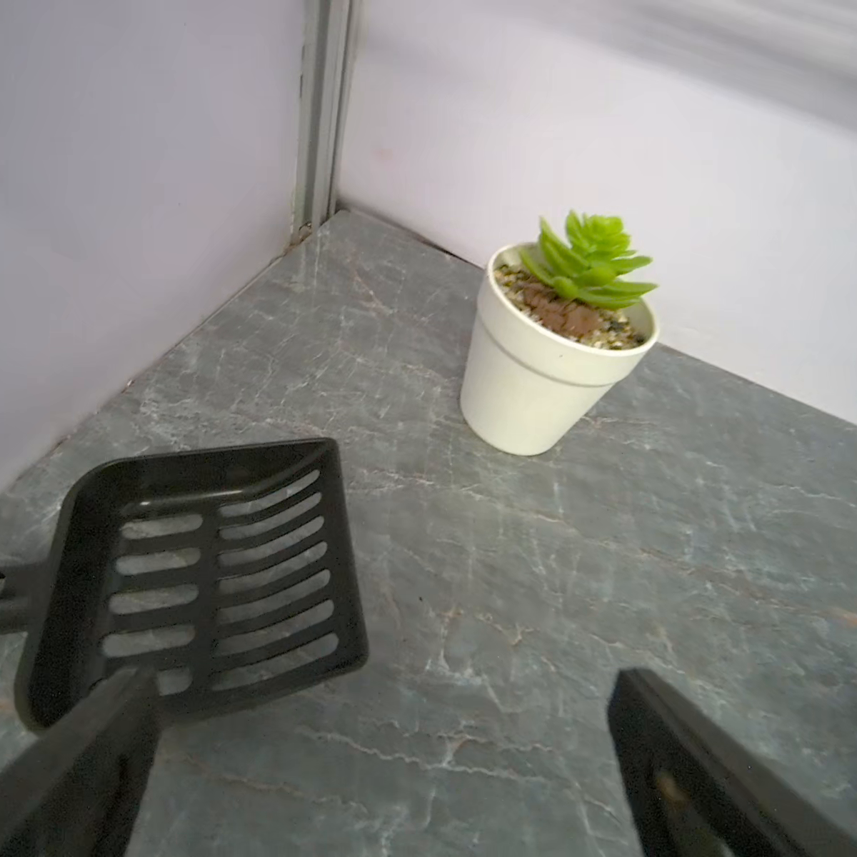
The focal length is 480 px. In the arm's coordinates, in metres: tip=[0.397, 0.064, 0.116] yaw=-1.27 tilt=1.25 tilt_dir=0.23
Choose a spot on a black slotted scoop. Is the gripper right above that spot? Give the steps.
Black slotted scoop: at (203, 572)
Where the gripper would land: (317, 797)
Offset right in the image ≈ -0.055 m
Offset up in the image ≈ 0.072 m
Image right, in the arm's axes = (cos(yaw), sin(yaw)) = (cos(-1.27), sin(-1.27)) = (0.296, -0.955)
Image up, in the arm's axes = (-sin(yaw), cos(yaw)) = (0.955, 0.296)
Move = offset right * image right + offset up * image up = -0.055 * (0.296, -0.955) + 0.072 * (0.955, 0.296) = (0.052, 0.074) m
New position = tip + move = (0.397, 0.064) + (0.052, 0.074) = (0.449, 0.138) m
Length of the move = sqrt(0.052^2 + 0.074^2) = 0.090 m
Lined up (within 0.02 m)? 0.090 >= 0.02, so no
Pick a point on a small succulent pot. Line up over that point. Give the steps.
Small succulent pot: at (538, 371)
Where the gripper would land: (317, 797)
Offset right in the image ≈ 0.091 m
Offset up in the image ≈ 0.156 m
Image right, in the arm's axes = (cos(yaw), sin(yaw)) = (cos(-1.27), sin(-1.27)) = (0.296, -0.955)
Image up, in the arm's axes = (-sin(yaw), cos(yaw)) = (0.955, 0.296)
Move = offset right * image right + offset up * image up = 0.091 * (0.296, -0.955) + 0.156 * (0.955, 0.296) = (0.176, -0.041) m
New position = tip + move = (0.397, 0.064) + (0.176, -0.041) = (0.573, 0.023) m
Length of the move = sqrt(0.176^2 + (-0.041)^2) = 0.181 m
Lined up to begin with (within 0.02 m)? 0.181 >= 0.02, so no
